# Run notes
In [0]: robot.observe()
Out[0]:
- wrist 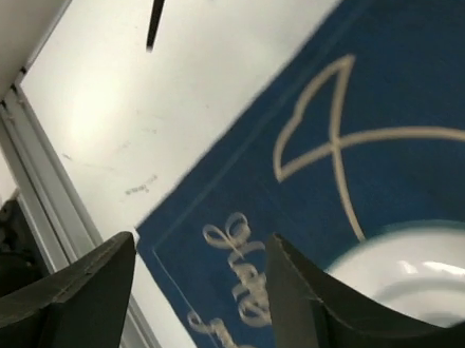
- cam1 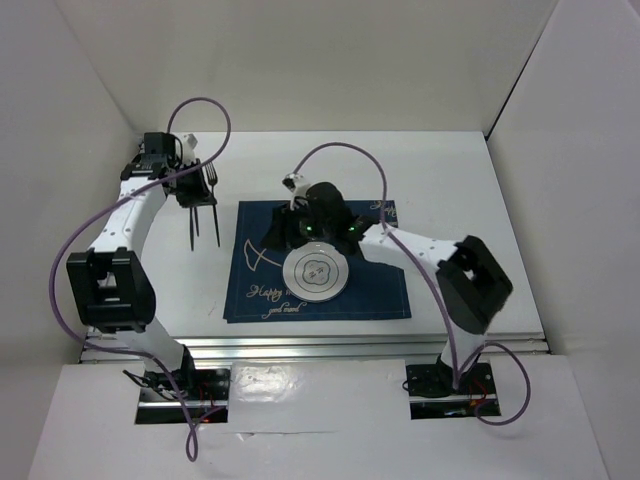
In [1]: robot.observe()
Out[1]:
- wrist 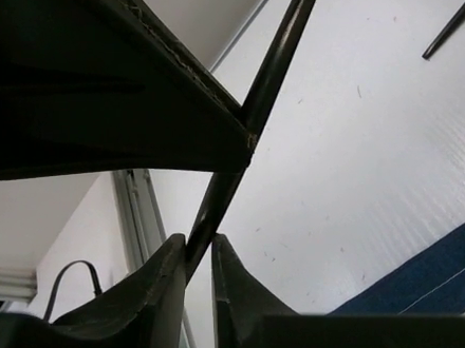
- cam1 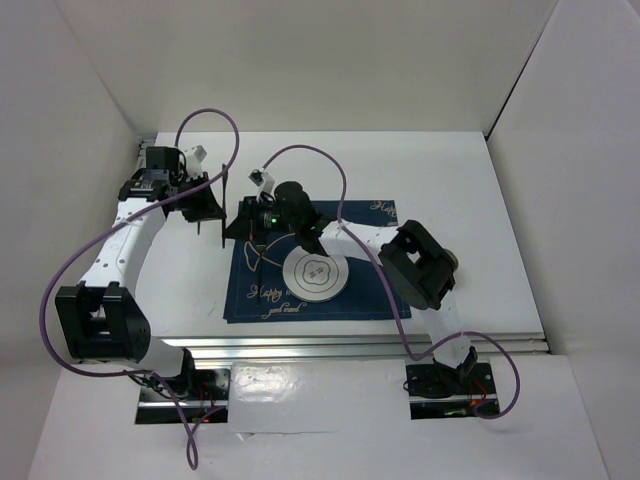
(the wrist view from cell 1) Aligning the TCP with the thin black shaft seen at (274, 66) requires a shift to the right.
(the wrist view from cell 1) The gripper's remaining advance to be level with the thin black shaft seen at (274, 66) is 1.2 cm.
